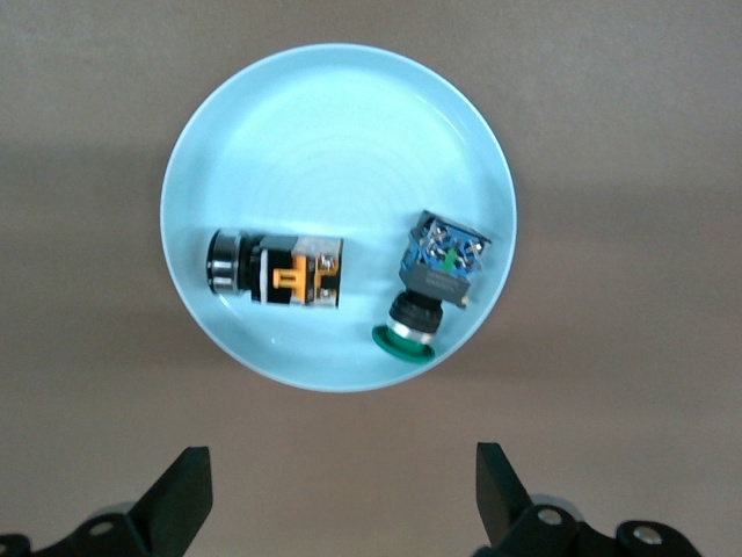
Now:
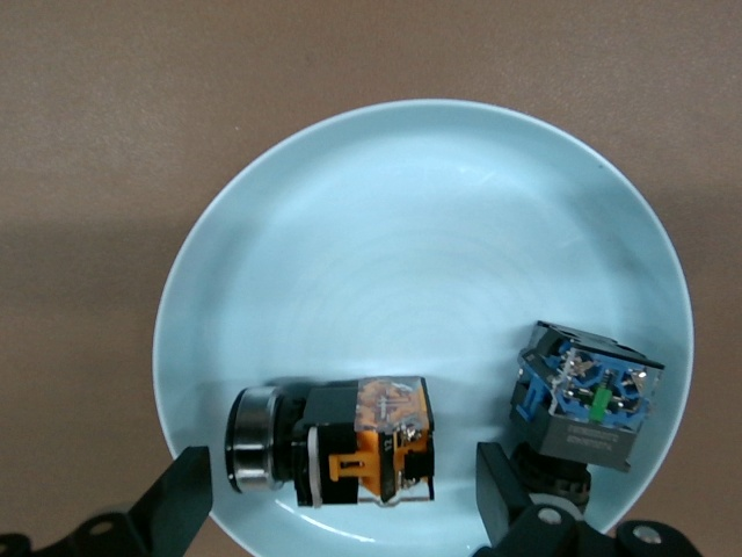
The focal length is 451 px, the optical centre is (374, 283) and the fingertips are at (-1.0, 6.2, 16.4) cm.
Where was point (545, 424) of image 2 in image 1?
[413, 269]
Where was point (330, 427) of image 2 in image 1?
[276, 251]
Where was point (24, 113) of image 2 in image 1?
[75, 10]
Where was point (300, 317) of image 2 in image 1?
[263, 187]
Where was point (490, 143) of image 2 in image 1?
[403, 82]
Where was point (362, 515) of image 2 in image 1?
[290, 318]
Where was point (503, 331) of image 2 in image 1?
[400, 215]
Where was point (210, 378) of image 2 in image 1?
[196, 223]
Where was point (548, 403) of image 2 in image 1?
[417, 257]
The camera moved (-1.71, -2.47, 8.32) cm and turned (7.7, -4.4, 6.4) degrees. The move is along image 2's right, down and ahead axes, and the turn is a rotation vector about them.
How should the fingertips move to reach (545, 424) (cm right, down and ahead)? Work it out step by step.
Match in image 1: (413, 269)
Lens distortion: small
With the camera's turn undone = (413, 269) rotated by (-7.7, 4.4, -6.4) degrees = (450, 324)
Shift in y = 324 - 424 = -100 px
Pixels from centre = 324 - 283 = 41 px
Depth = (focal length * move down - pixels from centre * move ahead) / shift = (451 * (-2.47) - 41 * 8.32) / (-100) = (-1113.97 - 341.12) / (-100) = -1455.09 / (-100) = 14.6 cm
Right of the camera = (x - centre x) * depth / focal length = (545 - 374) * 14.6 / 451 = 5.5 cm
Down from the camera = (y - centre y) * depth / focal length = (424 - 283) * 14.6 / 451 = 4.6 cm
Offset = (right, down, depth) - fingertips = (5.5, 4.6, 14.6) - (-1.0, 6.2, 16.4) = (6.5, -1.6, -1.8) cm
Between the fingers? no
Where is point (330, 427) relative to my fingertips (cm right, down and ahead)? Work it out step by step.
Match in image 1: (276, 251)
Lens distortion: small
With the camera's turn undone = (276, 251) rotated by (-7.7, 4.4, -6.4) degrees = (312, 321)
Shift in y = 321 - 427 = -106 px
Pixels from centre = 321 - 283 = 38 px
Depth = (focal length * move down - pixels from centre * move ahead) / shift = (451 * (-2.47) - 38 * 8.32) / (-106) = (-1113.97 - 316.16) / (-106) = -1430.13 / (-106) = 13.5 cm
Right of the camera = (x - centre x) * depth / focal length = (330 - 374) * 13.5 / 451 = -1.3 cm
Down from the camera = (y - centre y) * depth / focal length = (427 - 283) * 13.5 / 451 = 4.3 cm
Offset = (right, down, depth) - fingertips = (-1.3, 4.3, 13.5) - (-1.0, 6.2, 16.4) = (-0.3, -1.9, -2.9) cm
Between the fingers? no
